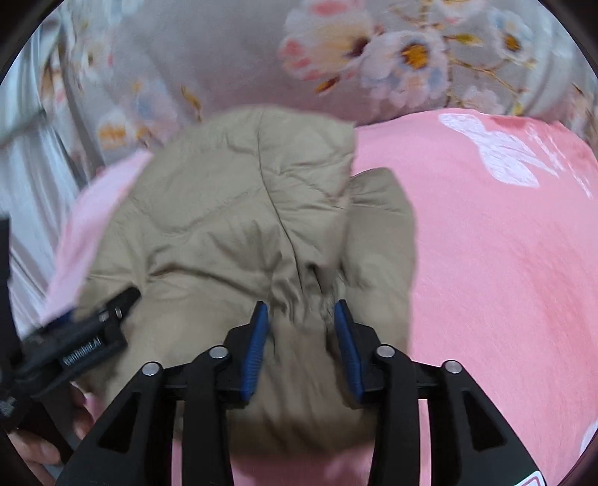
[request] For this image, determine the depth of the point at (419, 155). Answer in centimetres.
[reply] 28.4 cm
[request] does the point at (196, 304) sit closer to the lens than the point at (435, 285) does
Yes or no?
[reply] yes
[request] From this vantage point, how far off is the point at (293, 406), in centimetres?
[reply] 8.5 cm
[request] How far away from the viewer does the point at (359, 155) sit, in centimetres?
[reply] 31.8 cm
[request] Can you tell how far the point at (428, 165) is from the camera, in centimetres?
[reply] 26.7 cm
[request] Does the point at (441, 313) fall at a range of less than 30 cm from the camera? Yes or no?
[reply] yes
